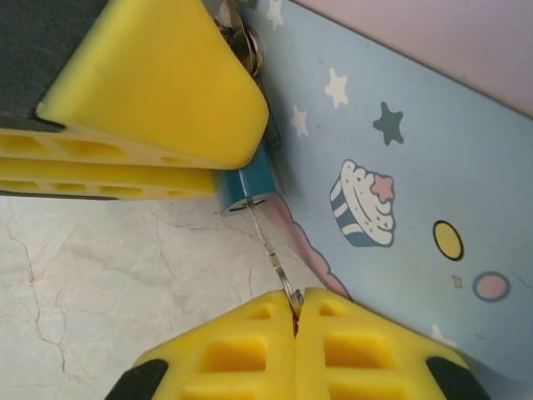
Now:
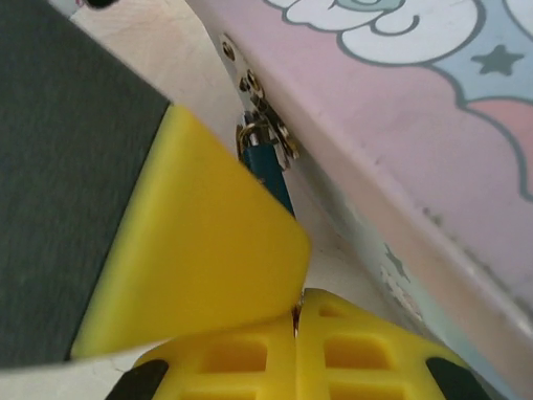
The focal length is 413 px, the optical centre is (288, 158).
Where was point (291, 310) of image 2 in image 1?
on the gripper
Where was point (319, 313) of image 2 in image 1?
on the gripper
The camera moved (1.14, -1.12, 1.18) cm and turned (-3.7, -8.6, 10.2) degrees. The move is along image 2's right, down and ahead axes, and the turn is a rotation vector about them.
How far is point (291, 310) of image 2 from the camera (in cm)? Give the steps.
Match in image 1: it moves with the camera, so can't triangulate
Estimated depth ≈ 7.8 cm
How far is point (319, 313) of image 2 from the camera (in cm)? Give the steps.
Match in image 1: it moves with the camera, so can't triangulate
Estimated depth ≈ 8.0 cm
